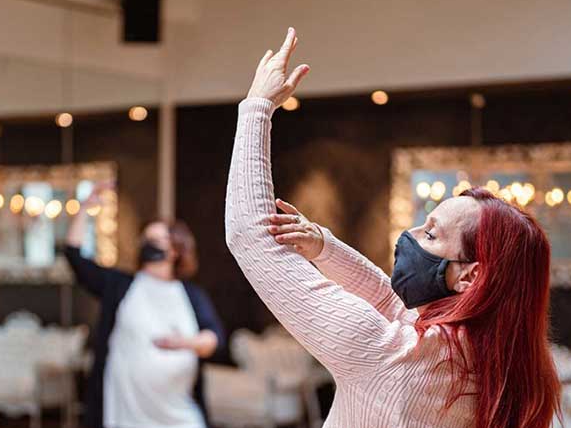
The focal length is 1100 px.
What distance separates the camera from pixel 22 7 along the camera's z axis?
721cm

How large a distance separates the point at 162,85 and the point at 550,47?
3102mm

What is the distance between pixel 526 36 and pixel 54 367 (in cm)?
384

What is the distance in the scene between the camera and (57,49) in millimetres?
7522

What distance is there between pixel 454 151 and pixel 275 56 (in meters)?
6.29

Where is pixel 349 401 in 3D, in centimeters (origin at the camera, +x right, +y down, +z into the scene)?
(9, 28, 162)

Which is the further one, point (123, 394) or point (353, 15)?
point (353, 15)

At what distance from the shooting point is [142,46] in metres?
8.36

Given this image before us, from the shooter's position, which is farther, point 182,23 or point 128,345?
point 182,23

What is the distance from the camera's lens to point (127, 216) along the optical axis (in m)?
8.28

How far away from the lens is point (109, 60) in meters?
8.07

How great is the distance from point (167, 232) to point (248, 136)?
4.07 m

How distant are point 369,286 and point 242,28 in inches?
262

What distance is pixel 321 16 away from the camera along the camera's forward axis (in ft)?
26.1

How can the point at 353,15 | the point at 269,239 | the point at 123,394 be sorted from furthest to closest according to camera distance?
1. the point at 353,15
2. the point at 123,394
3. the point at 269,239

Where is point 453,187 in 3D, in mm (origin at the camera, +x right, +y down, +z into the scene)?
(1197, -189, 7817)

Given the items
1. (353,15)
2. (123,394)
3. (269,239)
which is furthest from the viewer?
(353,15)

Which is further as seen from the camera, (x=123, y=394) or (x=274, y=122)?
(x=274, y=122)

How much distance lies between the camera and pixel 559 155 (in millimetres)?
7431

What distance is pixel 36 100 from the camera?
7.18 meters

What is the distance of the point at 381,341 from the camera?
157 centimetres

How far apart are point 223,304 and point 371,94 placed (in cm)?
206

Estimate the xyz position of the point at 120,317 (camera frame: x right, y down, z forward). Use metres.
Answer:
(-0.79, 0.50, 5.27)
